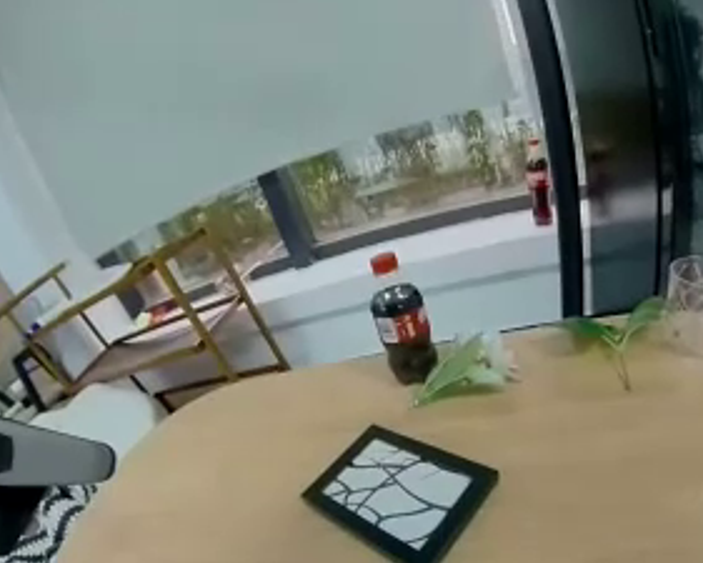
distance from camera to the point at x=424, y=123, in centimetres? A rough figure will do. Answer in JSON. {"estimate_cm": 121}
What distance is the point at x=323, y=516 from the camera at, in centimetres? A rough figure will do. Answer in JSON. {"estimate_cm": 29}
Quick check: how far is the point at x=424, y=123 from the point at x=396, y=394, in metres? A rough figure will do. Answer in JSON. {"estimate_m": 1.02}
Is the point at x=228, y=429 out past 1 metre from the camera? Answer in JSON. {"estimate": false}
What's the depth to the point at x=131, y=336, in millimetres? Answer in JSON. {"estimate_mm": 1213}
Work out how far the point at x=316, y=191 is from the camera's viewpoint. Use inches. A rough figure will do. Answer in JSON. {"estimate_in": 53}
